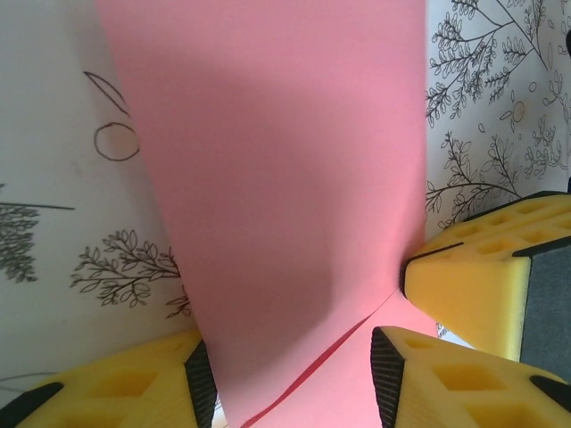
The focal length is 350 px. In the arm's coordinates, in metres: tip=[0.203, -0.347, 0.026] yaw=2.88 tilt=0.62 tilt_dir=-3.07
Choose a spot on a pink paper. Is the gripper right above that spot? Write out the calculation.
Pink paper: at (278, 109)
Going straight down, the gripper lands at: (283, 331)
Gap right in the picture ≈ 0.001 m
Gap up in the picture ≈ 0.060 m
Picture right, in the arm's axes = (cos(yaw), sin(yaw)) = (cos(2.88), sin(2.88)) = (-0.966, 0.259)
Picture up, in the arm's axes = (-sin(yaw), cos(yaw)) = (-0.259, -0.966)
Move = gap right * picture right + gap up * picture up = 0.001 * (-0.966, 0.259) + 0.060 * (-0.259, -0.966) = (-0.017, -0.058) m
Target = tip + move = (0.203, -0.347) + (-0.017, -0.058) = (0.186, -0.405) m
Distance to move = sqrt((-0.017)^2 + (-0.058)^2) = 0.060 m
Lined up (within 0.02 m)? 0.060 >= 0.02, so no
